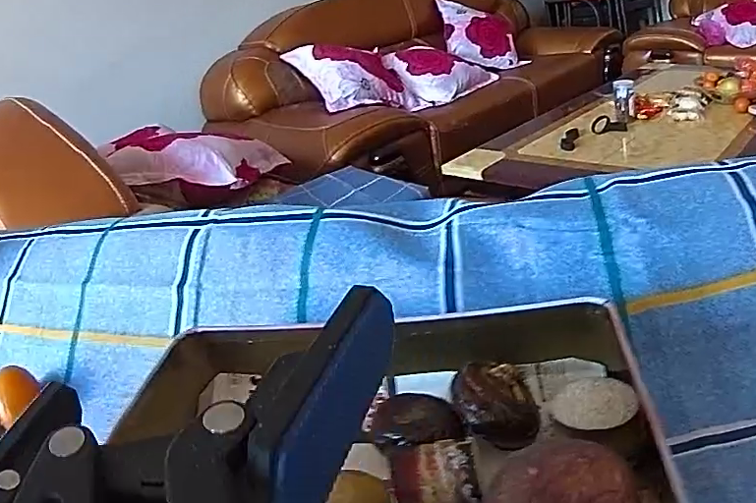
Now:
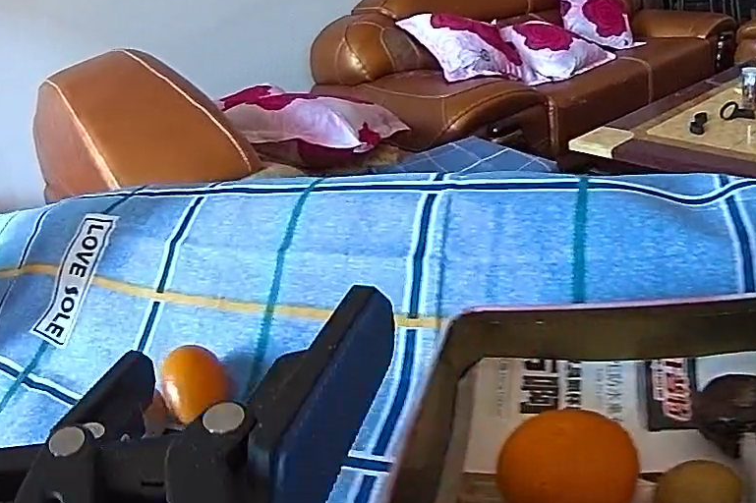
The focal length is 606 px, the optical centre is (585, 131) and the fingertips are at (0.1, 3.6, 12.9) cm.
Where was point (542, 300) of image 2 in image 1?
[269, 321]
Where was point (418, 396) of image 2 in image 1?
[131, 400]
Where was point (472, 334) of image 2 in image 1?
[196, 353]
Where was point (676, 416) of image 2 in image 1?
[367, 429]
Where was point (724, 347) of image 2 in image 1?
[414, 367]
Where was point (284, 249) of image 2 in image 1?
[86, 282]
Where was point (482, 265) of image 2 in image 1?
[228, 292]
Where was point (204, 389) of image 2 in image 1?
[18, 404]
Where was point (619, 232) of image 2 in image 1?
[339, 259]
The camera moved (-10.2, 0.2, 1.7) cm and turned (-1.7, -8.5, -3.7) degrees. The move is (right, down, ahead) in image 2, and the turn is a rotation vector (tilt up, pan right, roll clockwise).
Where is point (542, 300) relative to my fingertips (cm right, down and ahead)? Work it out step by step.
Match in image 1: (269, 321)
Lens distortion: too large to triangulate
Estimated depth ≈ 27.1 cm
Right of the camera ≈ -2.0 cm
Down from the camera ≈ 7.8 cm
From the fingertips = (right, down, depth) − fingertips = (-2.0, 7.8, 27.1) − (0.1, 3.6, 12.9) = (-2.1, 4.2, 14.2) cm
If I closed now, would that point be between the fingertips? no
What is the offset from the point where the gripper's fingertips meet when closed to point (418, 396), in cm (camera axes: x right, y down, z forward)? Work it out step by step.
Match in image 1: (131, 400)
Lens distortion: too large to triangulate
Estimated depth ≈ 18.2 cm
Right of the camera ≈ -5.5 cm
Down from the camera ≈ 8.8 cm
From the fingertips = (right, down, depth) − fingertips = (-5.5, 8.8, 18.2) − (0.1, 3.6, 12.9) = (-5.6, 5.2, 5.3) cm
If I closed now, would that point be between the fingertips? no
